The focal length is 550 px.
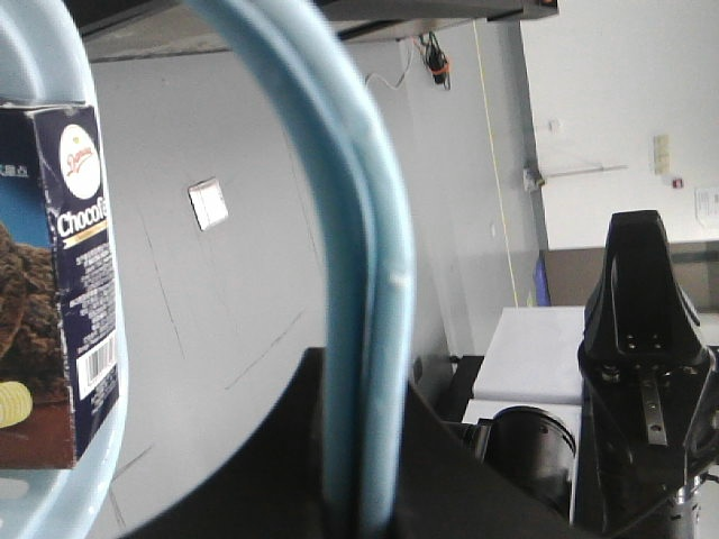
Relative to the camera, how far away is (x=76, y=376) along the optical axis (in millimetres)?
191

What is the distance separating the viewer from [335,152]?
73 millimetres

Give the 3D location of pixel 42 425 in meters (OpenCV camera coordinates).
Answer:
(-0.104, 0.061, 0.190)

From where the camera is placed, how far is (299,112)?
0.071 meters

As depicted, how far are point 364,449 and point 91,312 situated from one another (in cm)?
14.9

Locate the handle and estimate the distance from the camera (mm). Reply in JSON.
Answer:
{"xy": [354, 225], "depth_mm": 80}

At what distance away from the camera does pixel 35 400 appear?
0.189m

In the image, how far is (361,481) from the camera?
0.080m

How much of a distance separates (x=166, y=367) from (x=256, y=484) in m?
1.368

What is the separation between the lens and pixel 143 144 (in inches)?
52.25

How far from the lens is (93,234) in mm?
196

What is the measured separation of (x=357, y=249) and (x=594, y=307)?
24.9 cm

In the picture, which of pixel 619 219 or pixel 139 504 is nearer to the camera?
pixel 619 219

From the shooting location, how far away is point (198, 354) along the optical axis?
4.643 feet

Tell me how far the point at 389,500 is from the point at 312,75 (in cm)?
6.0

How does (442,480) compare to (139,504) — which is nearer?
(442,480)

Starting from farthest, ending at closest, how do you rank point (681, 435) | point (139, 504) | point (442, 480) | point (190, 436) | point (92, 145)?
point (190, 436)
point (139, 504)
point (681, 435)
point (92, 145)
point (442, 480)

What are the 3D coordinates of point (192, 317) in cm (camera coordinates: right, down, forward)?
(-39.4, 18.4, 142.0)
